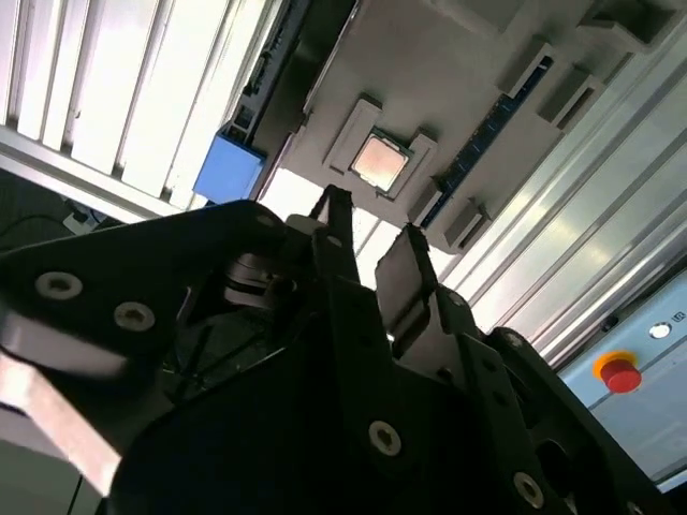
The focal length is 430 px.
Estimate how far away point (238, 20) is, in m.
0.28
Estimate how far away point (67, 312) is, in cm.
6.4
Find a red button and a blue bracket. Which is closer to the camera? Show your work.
Red button: at (619, 372), depth ≈ 36.3 cm
Blue bracket: at (230, 167), depth ≈ 16.3 cm
Depths: 16.3 < 36.3
Answer: blue bracket
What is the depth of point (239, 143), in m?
0.16
